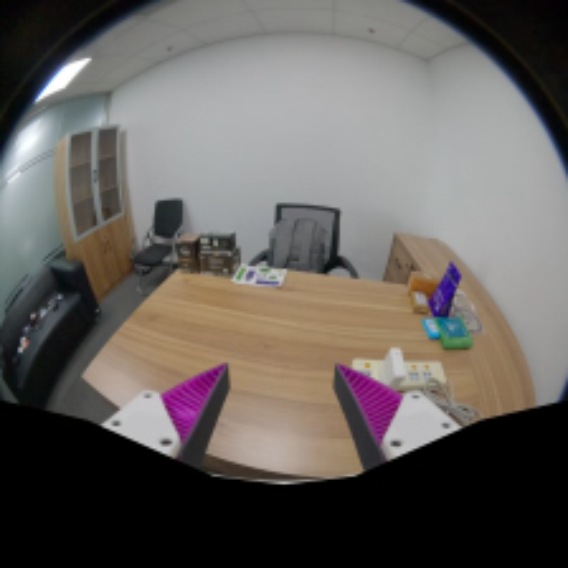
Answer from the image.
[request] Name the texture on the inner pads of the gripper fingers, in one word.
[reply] Ridged
[request] How far are the large wooden table at pixel (254, 343) and the wooden cabinet at pixel (102, 216) from each other in centimetres? Round it. Digits only.
[reply] 229
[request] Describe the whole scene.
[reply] A two-fingered gripper is held over a wooden desk in an office with white walls. A black office chair with a grey backpack on it is behind the desk, and various items, including some white cables, are on the right side. On the left are a black sofa, another black chair, some stacked boxes and a tall cabinet with glass doors.
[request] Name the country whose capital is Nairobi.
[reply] Nairobi is the capital of Kenya.
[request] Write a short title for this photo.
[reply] Gripper over an office desk
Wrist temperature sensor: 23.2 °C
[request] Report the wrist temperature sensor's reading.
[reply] The wrist temperature sensor reads 23.2 °C.
